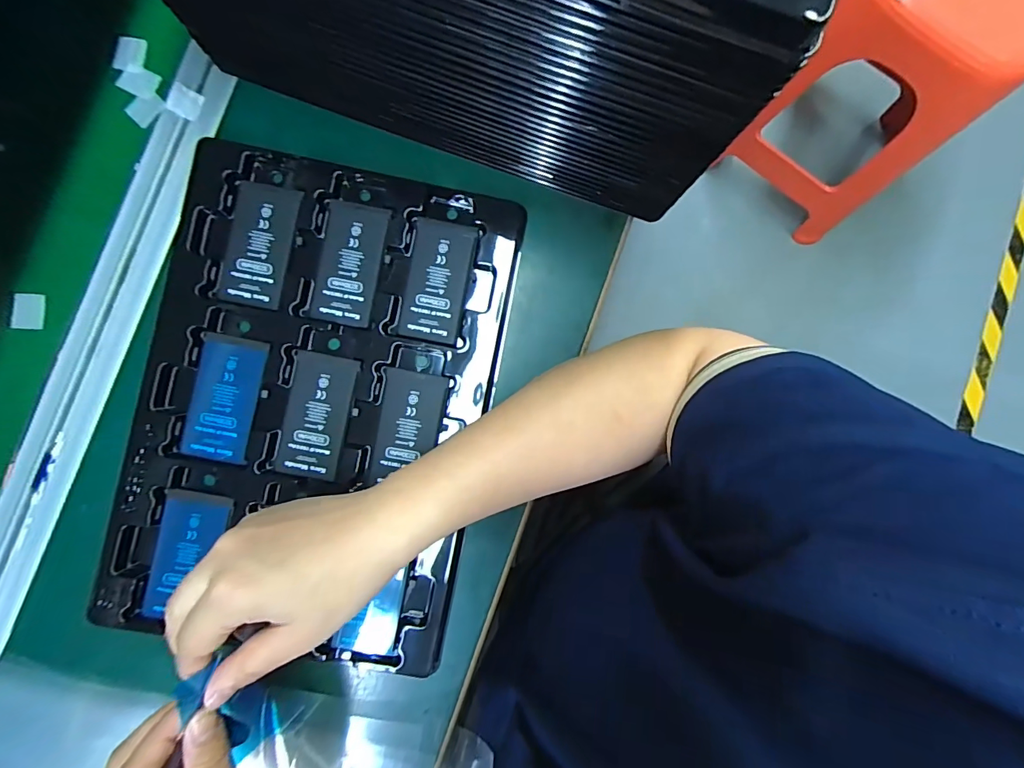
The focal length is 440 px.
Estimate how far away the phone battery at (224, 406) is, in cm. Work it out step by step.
Edge pixels: (235, 337), (208, 460)
Physical size ≈ 8.6 cm
Size in the image = √((235 - 208)² + (460 - 337)²) = 126 px
Depth = focal length × physical size / size in the image = 440 × 8.6 / 126 = 30.0 cm
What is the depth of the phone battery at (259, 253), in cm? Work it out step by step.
Edge pixels: (272, 185), (245, 304)
Physical size ≈ 8.5 cm
Size in the image = √((272 - 245)² + (304 - 185)²) = 122 px
Depth = focal length × physical size / size in the image = 440 × 8.5 / 122 = 30.7 cm
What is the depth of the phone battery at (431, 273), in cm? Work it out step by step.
Edge pixels: (449, 222), (426, 341)
Physical size ≈ 8.6 cm
Size in the image = √((449 - 426)² + (341 - 222)²) = 121 px
Depth = focal length × physical size / size in the image = 440 × 8.6 / 121 = 31.3 cm
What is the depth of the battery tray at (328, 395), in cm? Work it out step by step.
Edge pixels: (420, 180), (317, 658)
Physical size ≈ 33.5 cm
Size in the image = √((420 - 317)² + (658 - 180)²) = 489 px
Depth = focal length × physical size / size in the image = 440 × 33.5 / 489 = 30.1 cm
